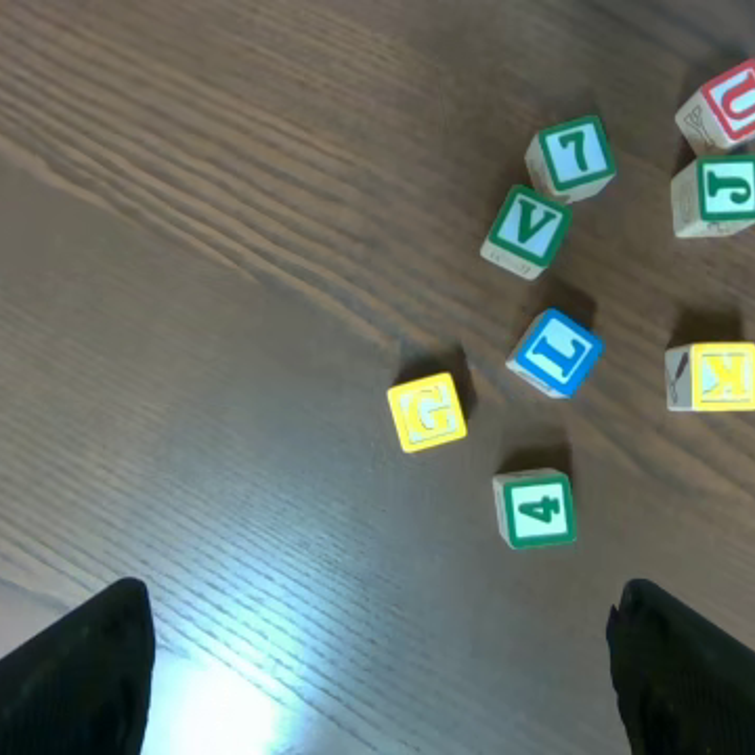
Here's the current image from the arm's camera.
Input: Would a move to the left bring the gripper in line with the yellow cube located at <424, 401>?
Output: No.
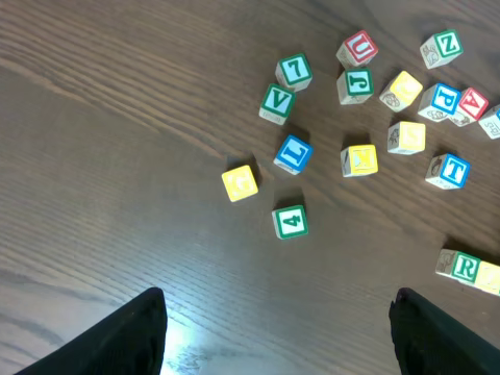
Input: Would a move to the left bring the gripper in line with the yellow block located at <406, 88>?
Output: No.
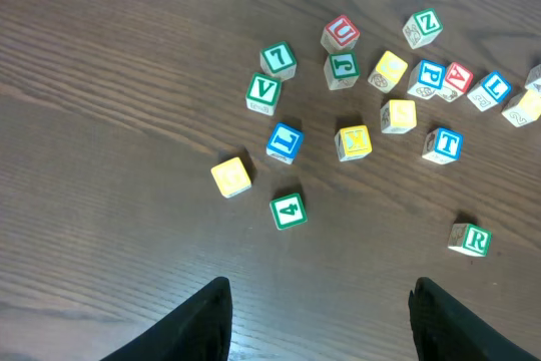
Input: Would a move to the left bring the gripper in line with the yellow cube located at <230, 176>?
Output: Yes.
